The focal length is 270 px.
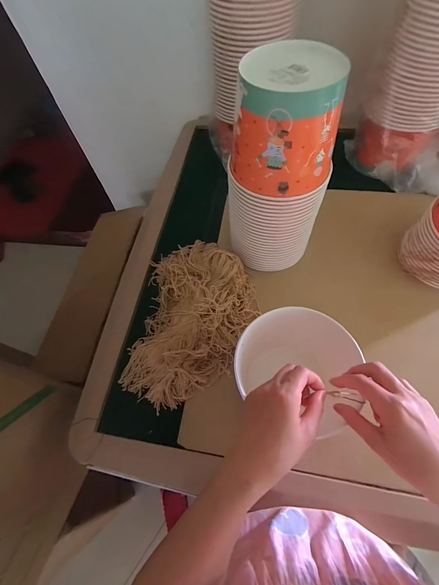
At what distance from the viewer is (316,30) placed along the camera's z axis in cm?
64.3

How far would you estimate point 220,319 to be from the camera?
0.48m

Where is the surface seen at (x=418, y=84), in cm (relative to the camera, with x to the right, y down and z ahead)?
(35.6, -37.2, 48.5)

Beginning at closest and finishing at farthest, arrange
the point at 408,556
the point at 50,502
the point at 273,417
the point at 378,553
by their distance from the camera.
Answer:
the point at 273,417, the point at 378,553, the point at 408,556, the point at 50,502

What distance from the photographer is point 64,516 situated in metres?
0.63

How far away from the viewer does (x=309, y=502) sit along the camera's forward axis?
38.9 centimetres

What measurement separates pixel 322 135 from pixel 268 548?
49.7 cm

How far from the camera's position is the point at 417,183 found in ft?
2.08

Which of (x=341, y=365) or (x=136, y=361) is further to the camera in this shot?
(x=136, y=361)

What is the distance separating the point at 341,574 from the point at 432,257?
483 mm

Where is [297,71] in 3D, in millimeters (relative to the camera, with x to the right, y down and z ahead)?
(95, -269, 330)

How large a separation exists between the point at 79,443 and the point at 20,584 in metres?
0.38

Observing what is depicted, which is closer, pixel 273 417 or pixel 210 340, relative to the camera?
pixel 273 417

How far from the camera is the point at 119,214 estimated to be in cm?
115.1

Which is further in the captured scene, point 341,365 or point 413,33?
point 413,33

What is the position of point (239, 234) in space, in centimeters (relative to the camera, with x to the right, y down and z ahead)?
(4.0, -11.3, 53.3)

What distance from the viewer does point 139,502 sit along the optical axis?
41.95 inches

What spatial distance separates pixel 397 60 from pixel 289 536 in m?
0.76

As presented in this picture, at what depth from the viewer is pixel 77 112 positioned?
3.010 feet

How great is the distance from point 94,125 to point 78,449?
102.6 centimetres

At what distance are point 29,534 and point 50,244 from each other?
6.602ft

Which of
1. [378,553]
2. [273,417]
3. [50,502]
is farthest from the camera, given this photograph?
[50,502]

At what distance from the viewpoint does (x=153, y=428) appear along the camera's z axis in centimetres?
45.5
